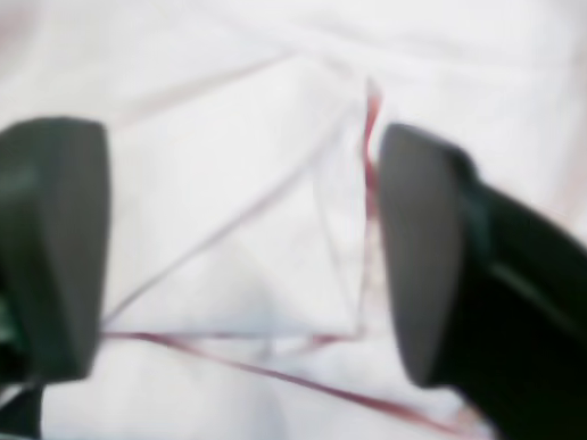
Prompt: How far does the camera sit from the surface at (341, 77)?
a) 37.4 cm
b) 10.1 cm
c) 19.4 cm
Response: c

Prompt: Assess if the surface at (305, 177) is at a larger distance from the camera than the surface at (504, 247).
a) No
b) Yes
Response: b

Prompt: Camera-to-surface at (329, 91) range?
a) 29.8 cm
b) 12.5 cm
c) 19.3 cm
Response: c

